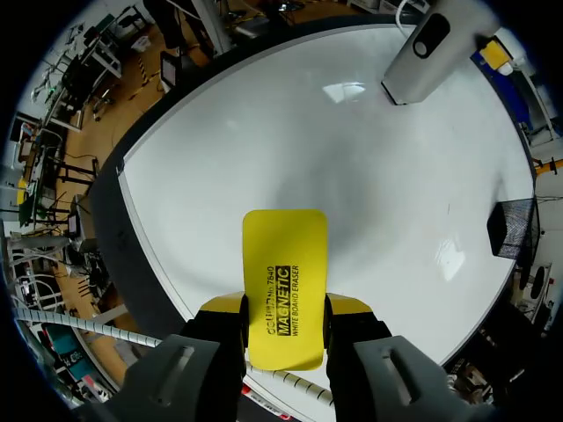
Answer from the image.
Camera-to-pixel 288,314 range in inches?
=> 3.5 inches
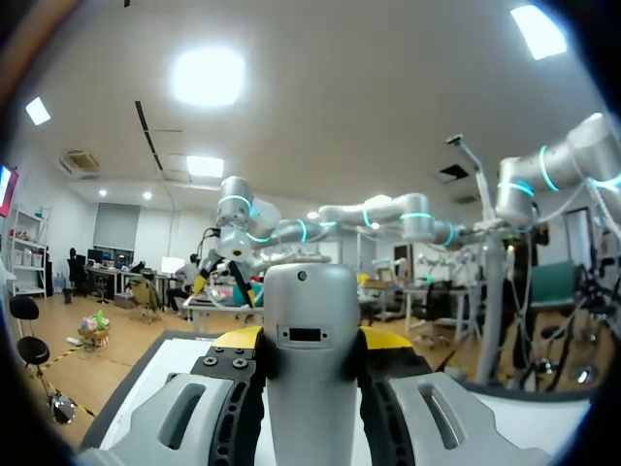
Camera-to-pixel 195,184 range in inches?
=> 133.3 inches
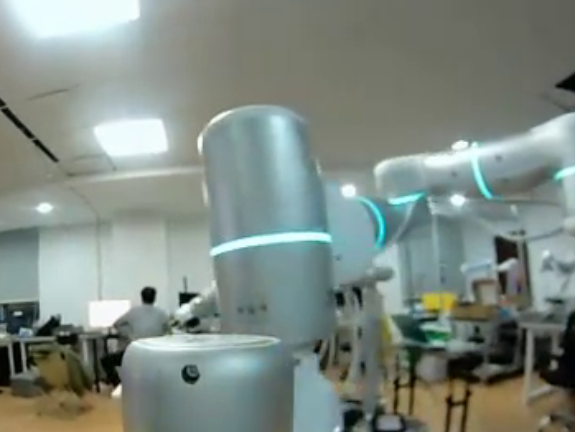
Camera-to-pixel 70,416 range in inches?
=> 97.8 inches
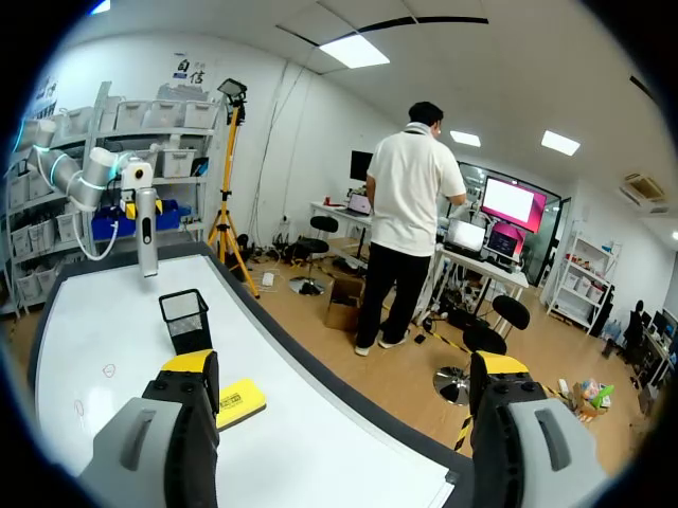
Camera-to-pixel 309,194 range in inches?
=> 127.5 inches
